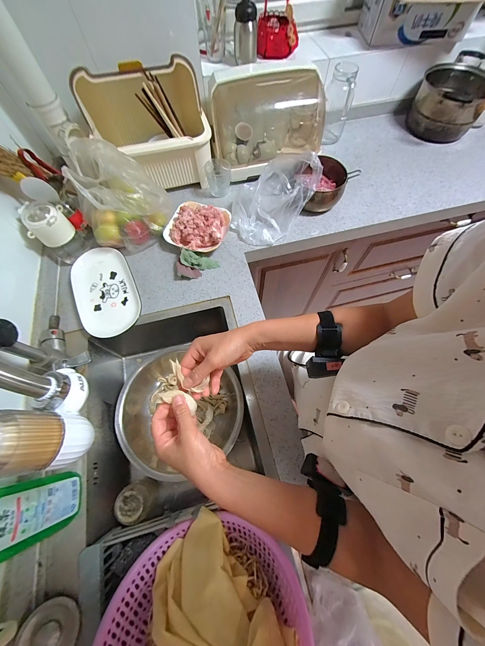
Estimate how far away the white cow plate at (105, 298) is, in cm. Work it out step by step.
Edge pixels: (90, 249), (119, 335)
True size ≈ 24.1 cm
Apparent size = √((119 - 90)² + (335 - 249)²) = 91 px
Focal length ≈ 240 px
Distance from the camera = focal length · true size / apparent size = 240 · 24.1 / 91 = 63.6 cm
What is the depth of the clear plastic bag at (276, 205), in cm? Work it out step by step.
Edge pixels: (312, 152), (248, 245)
True size ≈ 32.6 cm
Apparent size = √((312 - 248)² + (245 - 152)²) = 113 px
Distance from the camera = focal length · true size / apparent size = 240 · 32.6 / 113 = 69.2 cm
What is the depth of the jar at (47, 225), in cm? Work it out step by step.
Edge pixels: (26, 202), (63, 245)
True size ≈ 14.2 cm
Apparent size = √((63 - 26)² + (245 - 202)²) = 57 px
Distance from the camera = focal length · true size / apparent size = 240 · 14.2 / 57 = 59.8 cm
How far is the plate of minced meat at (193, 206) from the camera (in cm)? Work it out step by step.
Edge pixels: (169, 221), (227, 233)
True size ≈ 17.3 cm
Apparent size = √((227 - 169)² + (233 - 221)²) = 59 px
Distance from the camera = focal length · true size / apparent size = 240 · 17.3 / 59 = 70.4 cm
